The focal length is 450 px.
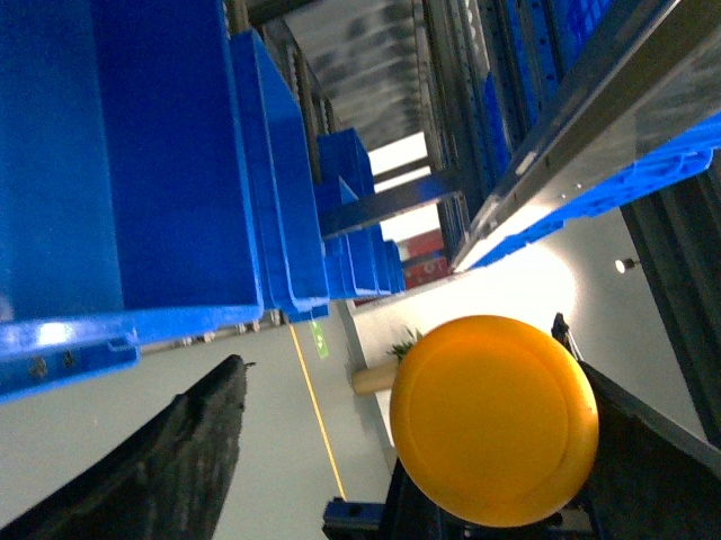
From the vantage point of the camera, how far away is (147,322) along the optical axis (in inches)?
11.93

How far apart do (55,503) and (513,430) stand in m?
0.075

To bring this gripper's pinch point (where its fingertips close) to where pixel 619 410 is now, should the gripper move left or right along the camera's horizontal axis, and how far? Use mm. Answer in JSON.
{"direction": "right", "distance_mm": 40}

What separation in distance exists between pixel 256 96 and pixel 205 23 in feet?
0.426

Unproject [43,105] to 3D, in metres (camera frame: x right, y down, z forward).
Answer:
(-0.322, -0.174, 0.454)

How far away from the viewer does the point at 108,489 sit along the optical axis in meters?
0.064

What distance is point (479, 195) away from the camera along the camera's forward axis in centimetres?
97.8

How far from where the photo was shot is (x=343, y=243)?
1201 millimetres

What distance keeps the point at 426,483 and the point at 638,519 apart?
0.038 meters

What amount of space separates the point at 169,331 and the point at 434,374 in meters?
0.290

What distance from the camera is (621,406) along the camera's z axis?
0.272 feet

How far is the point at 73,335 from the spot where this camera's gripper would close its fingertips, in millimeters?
217

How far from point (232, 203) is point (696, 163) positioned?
0.574m

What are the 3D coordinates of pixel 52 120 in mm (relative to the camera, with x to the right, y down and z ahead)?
(-319, -160, 462)

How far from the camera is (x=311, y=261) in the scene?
940 millimetres

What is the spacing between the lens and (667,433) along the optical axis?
74 mm

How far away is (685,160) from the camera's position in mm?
556

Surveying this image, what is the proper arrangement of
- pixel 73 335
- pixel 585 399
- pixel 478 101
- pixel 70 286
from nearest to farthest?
pixel 585 399 → pixel 73 335 → pixel 70 286 → pixel 478 101

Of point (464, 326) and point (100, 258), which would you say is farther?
point (100, 258)

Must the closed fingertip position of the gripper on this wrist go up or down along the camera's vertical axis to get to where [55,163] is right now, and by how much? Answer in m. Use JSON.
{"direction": "up", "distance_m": 0.136}

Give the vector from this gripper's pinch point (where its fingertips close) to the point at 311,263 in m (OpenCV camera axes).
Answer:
(-0.109, -0.045, 0.838)

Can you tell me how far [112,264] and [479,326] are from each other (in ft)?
1.723

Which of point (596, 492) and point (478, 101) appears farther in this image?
point (478, 101)

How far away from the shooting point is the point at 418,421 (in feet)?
0.296

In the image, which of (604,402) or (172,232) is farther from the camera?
(172,232)

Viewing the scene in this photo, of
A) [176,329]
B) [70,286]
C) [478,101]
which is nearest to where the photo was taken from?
[176,329]

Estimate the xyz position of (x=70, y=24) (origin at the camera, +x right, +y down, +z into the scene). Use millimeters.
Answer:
(-331, -288, 511)
